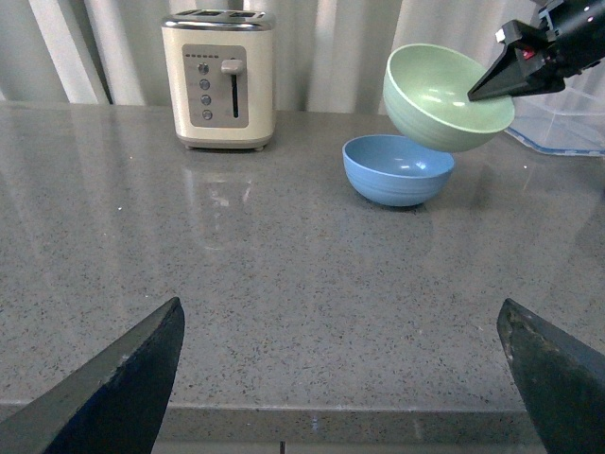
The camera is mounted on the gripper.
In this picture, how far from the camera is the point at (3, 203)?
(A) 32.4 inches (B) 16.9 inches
B
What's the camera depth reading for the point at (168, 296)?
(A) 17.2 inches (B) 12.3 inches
B
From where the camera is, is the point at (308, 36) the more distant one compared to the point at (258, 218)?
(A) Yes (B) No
A
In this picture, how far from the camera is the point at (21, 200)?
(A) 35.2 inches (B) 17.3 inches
B
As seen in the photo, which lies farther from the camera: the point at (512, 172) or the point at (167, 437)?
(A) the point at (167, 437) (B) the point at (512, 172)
B
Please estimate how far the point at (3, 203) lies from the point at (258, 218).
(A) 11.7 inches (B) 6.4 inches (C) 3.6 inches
A
